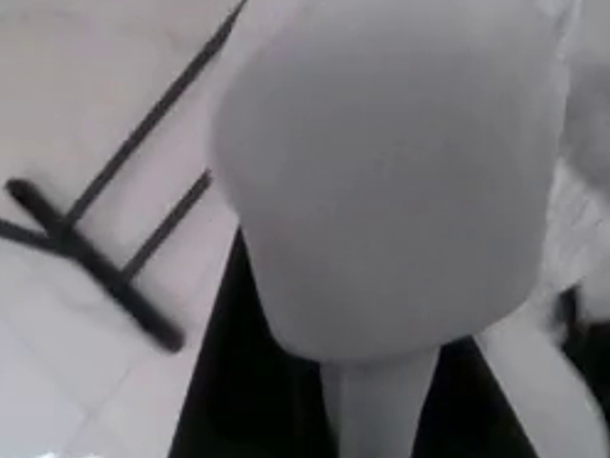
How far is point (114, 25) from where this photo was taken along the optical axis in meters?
1.323

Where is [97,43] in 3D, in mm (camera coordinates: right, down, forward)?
(-354, -316, 1323)

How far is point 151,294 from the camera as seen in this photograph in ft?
3.911

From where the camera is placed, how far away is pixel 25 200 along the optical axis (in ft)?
4.094

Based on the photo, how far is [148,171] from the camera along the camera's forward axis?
4.078ft

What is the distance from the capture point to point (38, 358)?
1.216 metres

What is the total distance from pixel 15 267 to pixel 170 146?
322 mm

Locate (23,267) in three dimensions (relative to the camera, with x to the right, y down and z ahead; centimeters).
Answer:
(-45.6, 6.2, 125.8)

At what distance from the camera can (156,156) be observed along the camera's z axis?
124.5cm

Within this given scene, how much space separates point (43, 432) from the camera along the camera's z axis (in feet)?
3.888

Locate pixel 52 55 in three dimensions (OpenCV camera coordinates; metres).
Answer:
(-0.436, -0.300, 1.340)

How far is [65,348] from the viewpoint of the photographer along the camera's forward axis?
120.8 centimetres

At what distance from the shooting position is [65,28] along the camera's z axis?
1.344 meters
